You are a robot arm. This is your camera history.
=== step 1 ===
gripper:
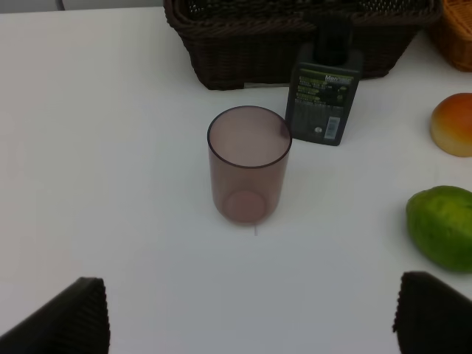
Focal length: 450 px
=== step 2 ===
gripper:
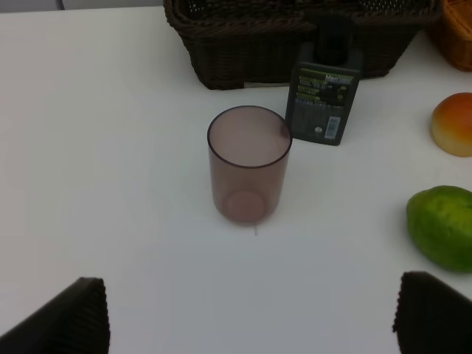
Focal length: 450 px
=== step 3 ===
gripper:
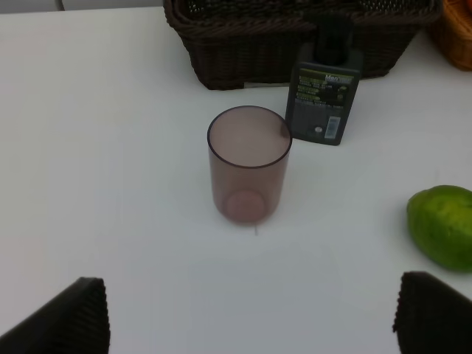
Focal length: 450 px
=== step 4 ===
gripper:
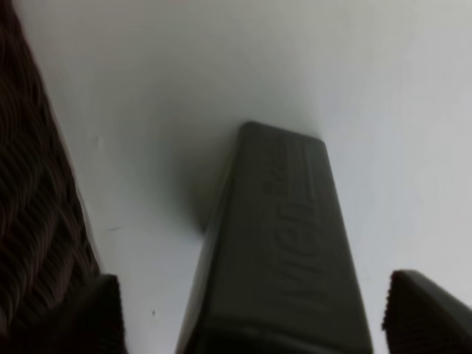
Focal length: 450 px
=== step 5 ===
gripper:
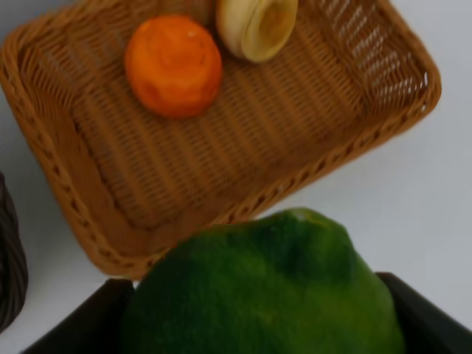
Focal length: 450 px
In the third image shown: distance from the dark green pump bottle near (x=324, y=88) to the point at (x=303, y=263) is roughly 164 mm
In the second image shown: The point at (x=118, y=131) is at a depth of 483 mm.
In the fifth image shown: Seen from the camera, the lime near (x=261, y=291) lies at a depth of 80 mm.
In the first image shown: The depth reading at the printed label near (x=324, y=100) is 434 mm.
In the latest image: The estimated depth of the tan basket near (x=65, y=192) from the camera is 286 mm.
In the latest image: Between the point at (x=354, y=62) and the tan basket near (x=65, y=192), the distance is 260 mm.
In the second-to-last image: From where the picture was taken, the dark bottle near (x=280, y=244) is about 104 mm away.
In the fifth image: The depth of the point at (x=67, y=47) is 336 mm.
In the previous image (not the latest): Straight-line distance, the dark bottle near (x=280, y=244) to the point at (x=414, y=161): 89 mm.
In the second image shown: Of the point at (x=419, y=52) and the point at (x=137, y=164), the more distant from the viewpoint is the point at (x=419, y=52).
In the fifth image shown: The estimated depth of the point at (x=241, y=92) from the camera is 381 mm.
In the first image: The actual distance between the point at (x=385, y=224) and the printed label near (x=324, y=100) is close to 133 mm.
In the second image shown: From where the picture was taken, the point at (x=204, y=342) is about 352 mm away.
